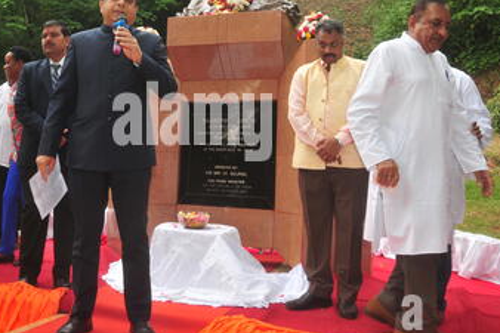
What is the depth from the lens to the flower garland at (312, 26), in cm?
491.8
